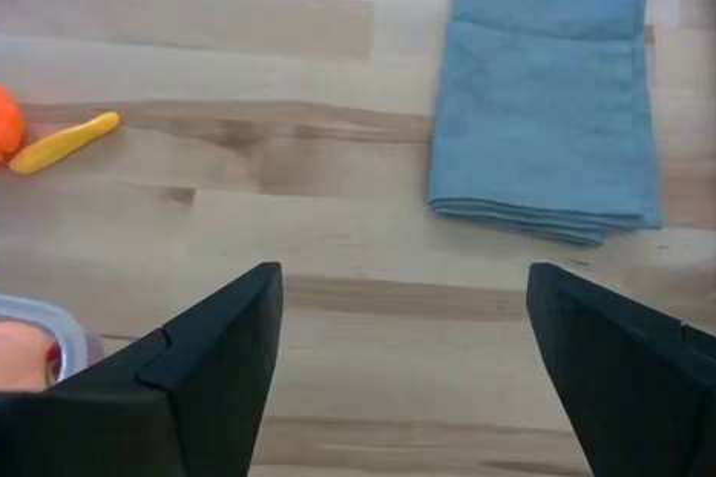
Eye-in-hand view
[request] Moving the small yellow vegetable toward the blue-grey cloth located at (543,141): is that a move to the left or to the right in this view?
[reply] Right.
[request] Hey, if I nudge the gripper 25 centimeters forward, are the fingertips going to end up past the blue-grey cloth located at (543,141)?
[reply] Yes.
